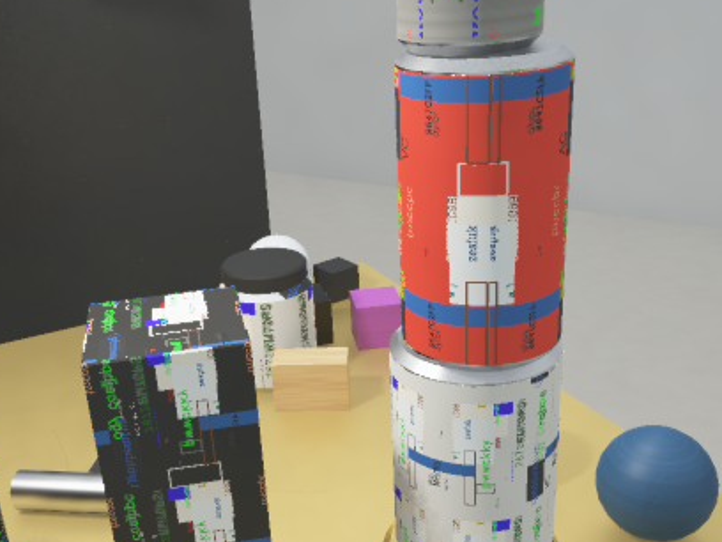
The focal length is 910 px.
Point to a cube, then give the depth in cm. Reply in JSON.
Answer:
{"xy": [374, 316], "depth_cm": 78.1}

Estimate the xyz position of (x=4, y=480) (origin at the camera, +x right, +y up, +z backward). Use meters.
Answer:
(-0.253, -0.149, -0.620)

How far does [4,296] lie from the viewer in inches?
44.32

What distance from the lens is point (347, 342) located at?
80.6 cm

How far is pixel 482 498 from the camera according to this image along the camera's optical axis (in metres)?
0.385

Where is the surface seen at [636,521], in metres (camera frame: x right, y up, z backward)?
(0.154, -0.141, -0.517)

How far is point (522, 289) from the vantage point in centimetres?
35.1

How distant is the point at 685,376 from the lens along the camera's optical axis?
2.579 m

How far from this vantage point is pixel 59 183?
1.116m

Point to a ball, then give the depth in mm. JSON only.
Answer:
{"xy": [657, 482], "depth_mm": 508}

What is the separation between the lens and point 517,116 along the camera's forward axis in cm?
32.5

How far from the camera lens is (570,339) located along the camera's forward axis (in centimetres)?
282.4
